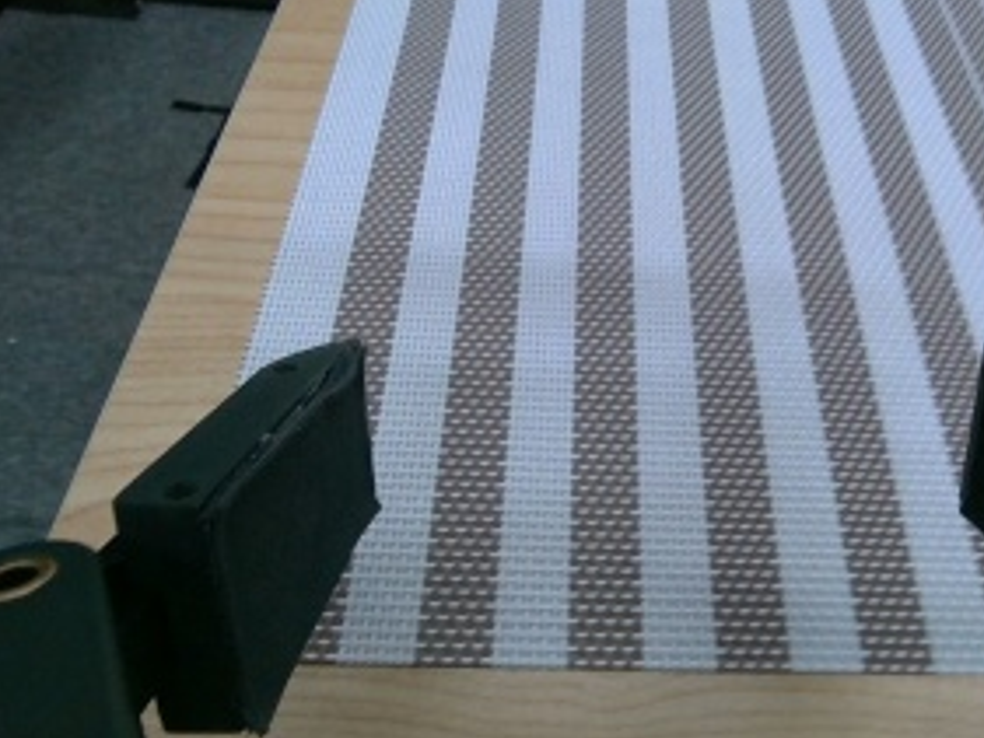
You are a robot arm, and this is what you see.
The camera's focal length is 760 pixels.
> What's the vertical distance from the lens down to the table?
12.1 cm
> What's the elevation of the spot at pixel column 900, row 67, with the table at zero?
0.0 cm
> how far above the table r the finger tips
2.3 cm
